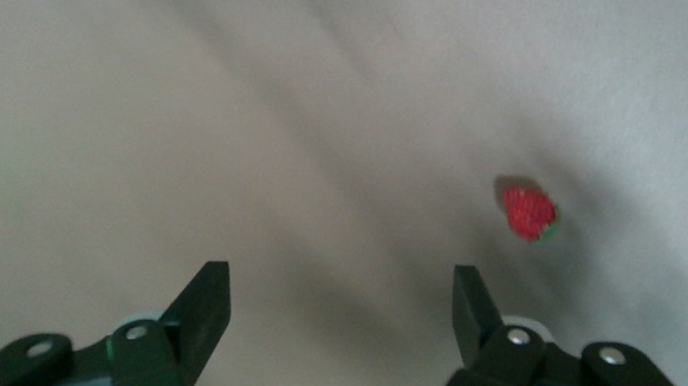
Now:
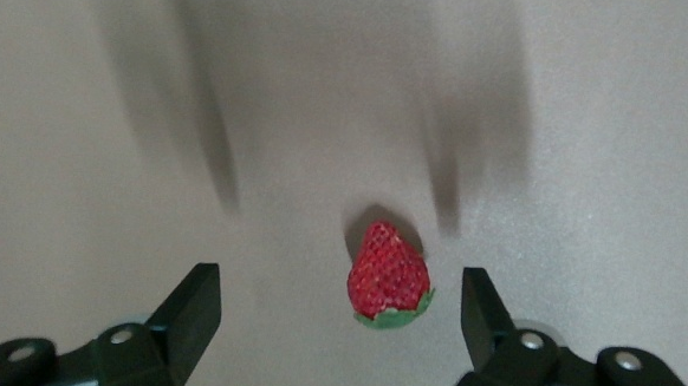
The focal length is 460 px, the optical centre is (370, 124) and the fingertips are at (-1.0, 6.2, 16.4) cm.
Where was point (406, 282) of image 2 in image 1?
[543, 210]
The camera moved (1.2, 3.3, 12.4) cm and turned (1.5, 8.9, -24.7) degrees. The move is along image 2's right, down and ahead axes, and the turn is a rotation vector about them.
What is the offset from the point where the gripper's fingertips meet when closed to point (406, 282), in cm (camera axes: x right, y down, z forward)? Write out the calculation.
In image 1: (543, 210)
Lens distortion: small, but the shift is too small to rely on once the turn is undone
Depth ≈ 15.9 cm
Right of the camera = (x - centre x) · depth / focal length = (406 - 370) · 15.9 / 460 = 1.2 cm
Down from the camera = (y - centre y) · depth / focal length = (282 - 124) · 15.9 / 460 = 5.5 cm
From the fingertips = (right, down, depth) - fingertips = (1.2, 5.5, 15.9) - (-1.0, 6.2, 16.4) = (2.2, -0.7, -0.5) cm
If I closed now, would that point be between the fingertips? maybe
